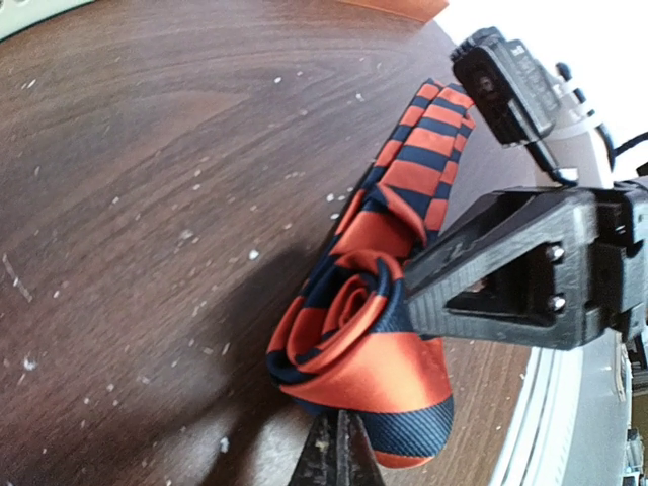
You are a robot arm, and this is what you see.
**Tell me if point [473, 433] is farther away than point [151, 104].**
yes

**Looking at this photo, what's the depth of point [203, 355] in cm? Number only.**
10.6

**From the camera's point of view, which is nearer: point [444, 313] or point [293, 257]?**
point [444, 313]

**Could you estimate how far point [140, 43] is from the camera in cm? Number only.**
12.9

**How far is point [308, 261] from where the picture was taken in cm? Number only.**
14.6

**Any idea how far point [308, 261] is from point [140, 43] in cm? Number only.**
13.9

